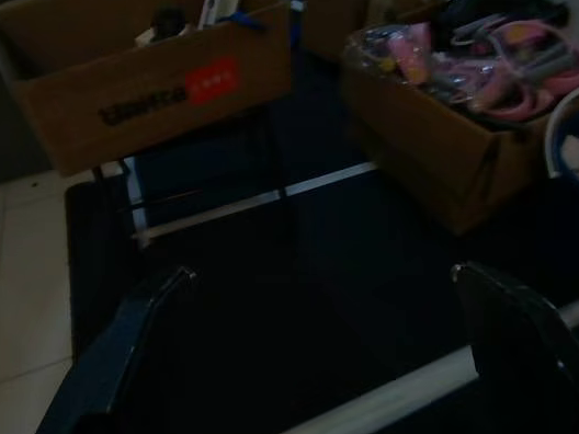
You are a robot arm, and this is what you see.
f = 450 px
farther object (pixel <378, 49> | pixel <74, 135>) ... pixel <378, 49>
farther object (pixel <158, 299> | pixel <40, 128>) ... pixel <40, 128>
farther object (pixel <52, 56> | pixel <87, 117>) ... pixel <52, 56>
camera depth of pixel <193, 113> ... 807 mm
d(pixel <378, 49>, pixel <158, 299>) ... 1062 mm
